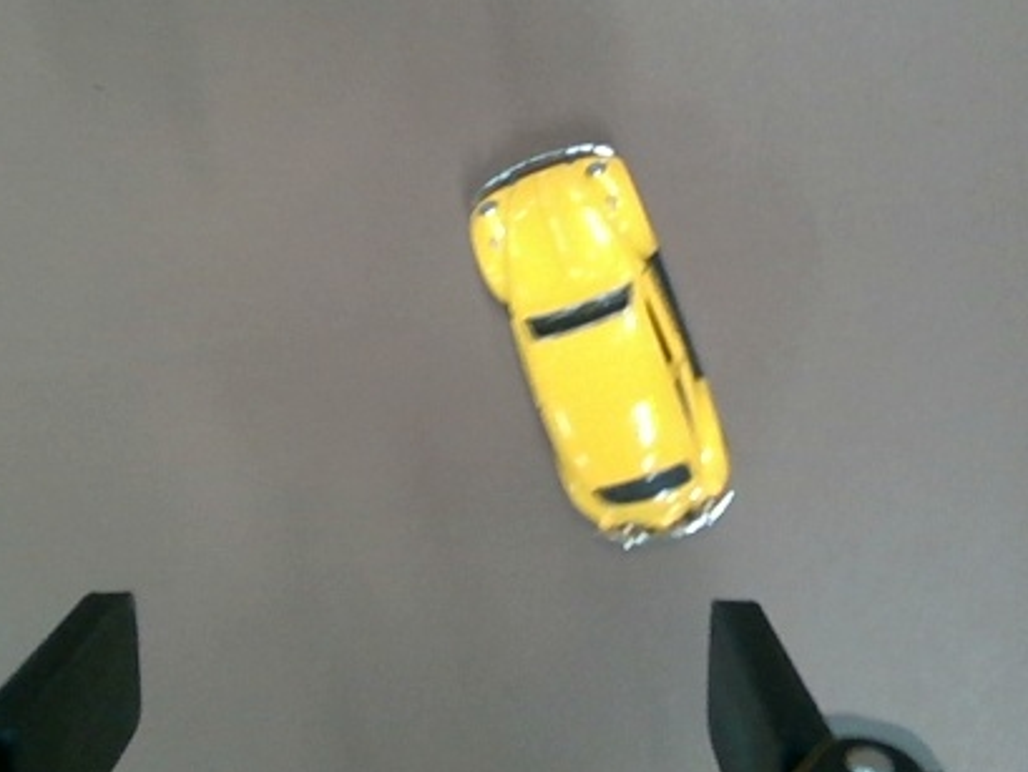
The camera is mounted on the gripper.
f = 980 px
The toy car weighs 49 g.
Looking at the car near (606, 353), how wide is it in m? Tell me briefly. Approximately 0.042 m.
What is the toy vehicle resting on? The toy car is on a plain grey surface.
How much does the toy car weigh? 49 g
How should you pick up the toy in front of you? Grip it gently across its narrow sides.
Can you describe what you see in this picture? A shiny yellow toy car sits on a plain grey surface, with two dark gripper fingers visible at the bottom corners.
